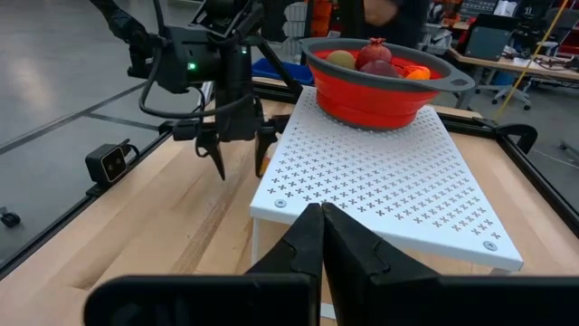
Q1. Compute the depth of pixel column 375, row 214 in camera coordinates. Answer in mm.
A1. 247

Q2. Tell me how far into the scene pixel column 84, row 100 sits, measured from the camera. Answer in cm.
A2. 266.9

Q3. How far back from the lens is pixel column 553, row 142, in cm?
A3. 313.3

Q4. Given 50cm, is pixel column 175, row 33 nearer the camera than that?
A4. yes

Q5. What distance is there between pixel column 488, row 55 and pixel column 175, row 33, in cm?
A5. 253.5

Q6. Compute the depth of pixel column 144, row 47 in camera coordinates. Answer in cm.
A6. 77.7

